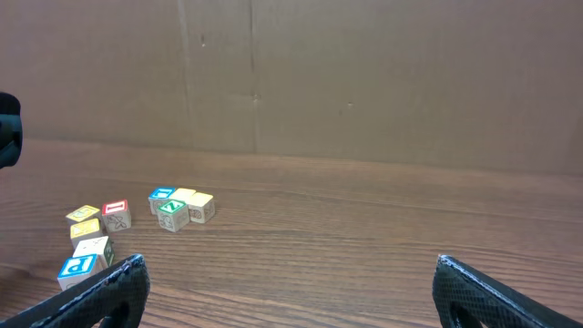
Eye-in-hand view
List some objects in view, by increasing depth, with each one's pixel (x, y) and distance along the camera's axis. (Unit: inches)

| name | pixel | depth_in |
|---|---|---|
| wooden alphabet block | [75, 270] | 11.8 |
| wooden alphabet block | [102, 247] | 13.1 |
| wooden alphabet block | [89, 229] | 14.3 |
| wooden alphabet block | [85, 212] | 15.5 |
| wooden alphabet block | [173, 215] | 15.6 |
| wooden alphabet block | [117, 216] | 15.7 |
| wooden alphabet block | [201, 206] | 16.2 |
| wooden alphabet block | [161, 195] | 17.0 |
| wooden alphabet block | [181, 194] | 17.1 |

